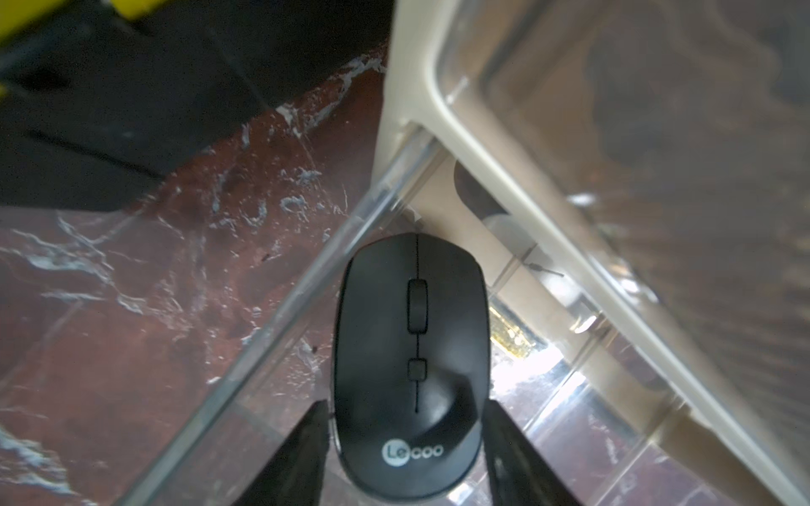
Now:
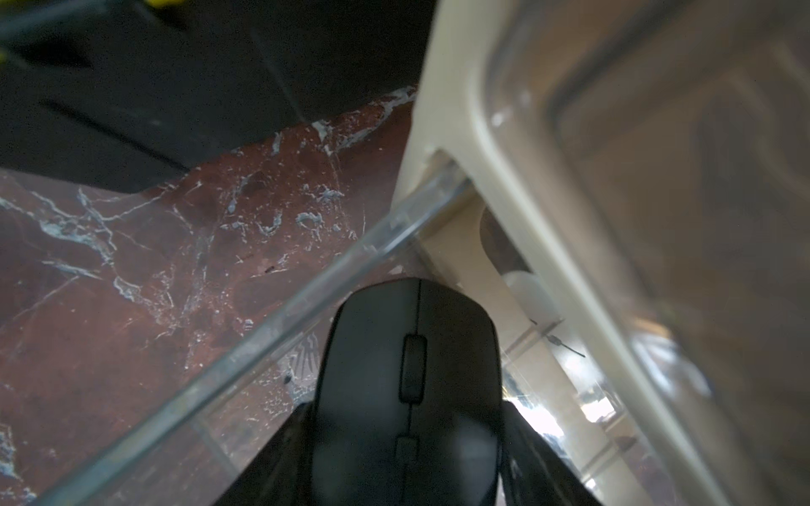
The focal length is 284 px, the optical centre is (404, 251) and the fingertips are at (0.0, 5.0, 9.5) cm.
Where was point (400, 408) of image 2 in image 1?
[409, 340]
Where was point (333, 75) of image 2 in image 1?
[292, 58]
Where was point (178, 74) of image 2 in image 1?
[147, 84]
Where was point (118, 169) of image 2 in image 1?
[96, 189]
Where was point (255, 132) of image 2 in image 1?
[224, 127]
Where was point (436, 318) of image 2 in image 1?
[431, 262]
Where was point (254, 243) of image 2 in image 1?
[245, 236]
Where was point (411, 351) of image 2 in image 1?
[415, 292]
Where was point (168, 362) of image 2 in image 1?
[189, 361]
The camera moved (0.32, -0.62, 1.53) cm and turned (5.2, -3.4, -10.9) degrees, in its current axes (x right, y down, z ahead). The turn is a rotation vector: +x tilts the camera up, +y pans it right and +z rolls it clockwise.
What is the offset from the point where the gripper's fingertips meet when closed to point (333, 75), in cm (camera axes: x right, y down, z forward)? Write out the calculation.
Match in image 1: (292, 58)
Lens distortion: small, but non-square pixels can throw off triangulation
Depth by eye ≈ 14.6 cm
Right of the camera ≈ -3.6 cm
Down from the camera ≈ -8.5 cm
From the fingertips = (right, down, depth) − fingertips = (-3.6, -8.5, 14.6) − (0.0, 5.0, 9.5) = (-3.6, -13.5, 5.1) cm
Between the fingers? no
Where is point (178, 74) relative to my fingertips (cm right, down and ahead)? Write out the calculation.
Match in image 1: (147, 84)
Lens distortion: small
With the camera's turn undone = (147, 84) rotated by (-5.2, 3.4, 10.9) degrees = (218, 85)
Shift in x = 218 − 178 = 40 px
Pixels from centre = 218 − 404 = -186 px
Depth = (focal length × move right − pixels from centre × move ahead) / shift = (284 × 0.32 − (-186) × 1.53) / 40 = (90.88 − (-284.58)) / 40 = 375.46 / 40 = 9.4 cm
Right of the camera ≈ -7.5 cm
Down from the camera ≈ -5.5 cm
From the fingertips = (right, down, depth) − fingertips = (-7.5, -5.5, 9.4) − (0.0, 5.0, 9.5) = (-7.5, -10.5, -0.1) cm
Between the fingers? no
